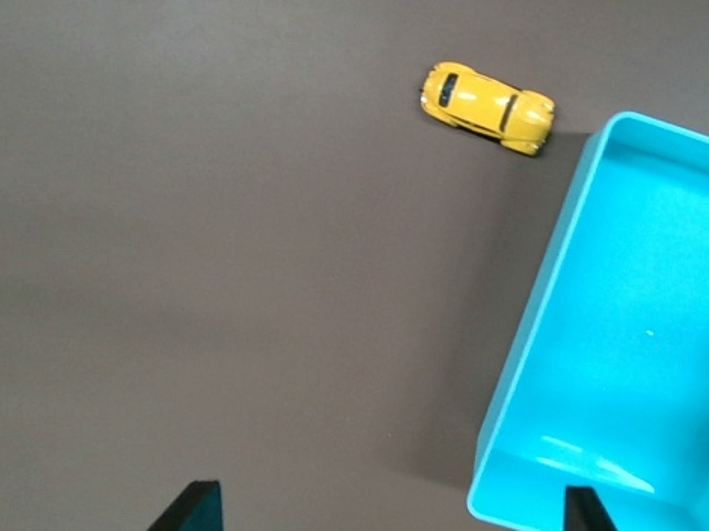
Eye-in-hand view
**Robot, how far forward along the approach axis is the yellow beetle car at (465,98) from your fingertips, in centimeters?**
30.9

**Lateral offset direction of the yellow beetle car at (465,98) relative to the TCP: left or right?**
right

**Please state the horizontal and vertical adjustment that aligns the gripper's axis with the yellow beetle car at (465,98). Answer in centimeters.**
3.6 right; 17.0 up

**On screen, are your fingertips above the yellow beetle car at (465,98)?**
no

